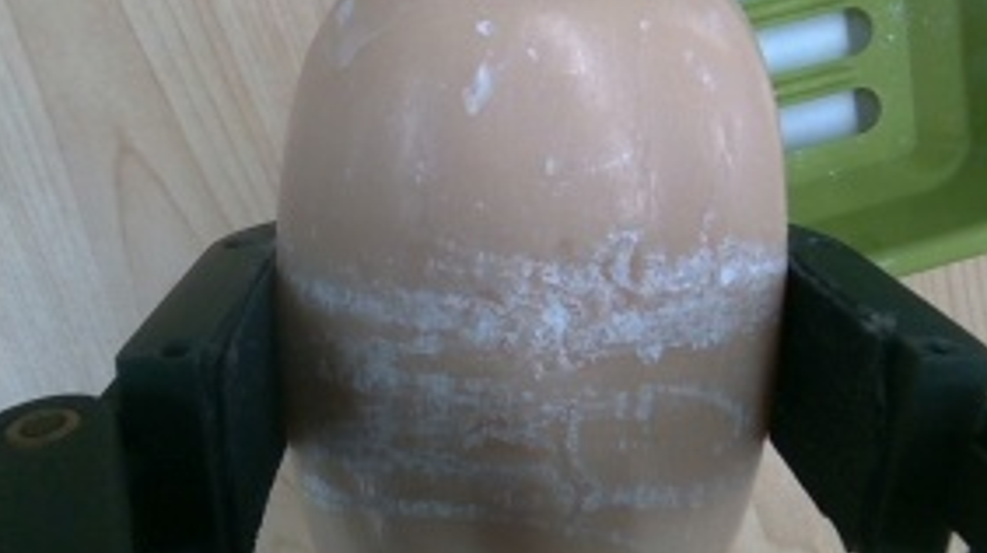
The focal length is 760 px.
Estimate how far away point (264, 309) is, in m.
0.074
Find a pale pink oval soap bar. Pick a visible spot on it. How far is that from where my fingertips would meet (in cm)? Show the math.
Where the fingertips would meet: at (538, 295), depth: about 11.2 cm
Pale pink oval soap bar: at (533, 225), depth: about 6.3 cm
Forward = object depth - fingertip depth = 6.3 - 11.2 = -4.9 cm
Right of the fingertips: about -0.4 cm
Down from the fingertips: about -0.9 cm
Straight-line distance = sqrt(forward^2 + right^2 + down^2) = sqrt((-4.9)^2 + (-0.4)^2 + (-0.9)^2) = 5.0 cm
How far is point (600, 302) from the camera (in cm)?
6.5
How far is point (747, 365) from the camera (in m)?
0.072
